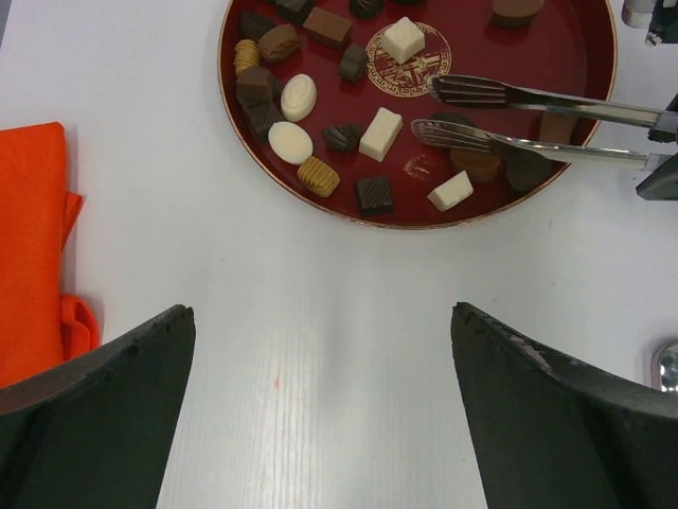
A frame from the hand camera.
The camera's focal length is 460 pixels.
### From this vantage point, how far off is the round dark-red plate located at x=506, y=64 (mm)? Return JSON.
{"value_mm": 367}

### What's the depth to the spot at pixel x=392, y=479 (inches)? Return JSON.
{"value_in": 12.1}

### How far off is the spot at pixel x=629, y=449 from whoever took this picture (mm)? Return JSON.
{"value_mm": 62}

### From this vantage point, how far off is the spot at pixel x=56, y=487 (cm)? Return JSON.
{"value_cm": 7.1}

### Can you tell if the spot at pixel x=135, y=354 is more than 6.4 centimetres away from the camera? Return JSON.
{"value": true}

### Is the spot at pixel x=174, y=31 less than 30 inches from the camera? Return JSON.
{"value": true}

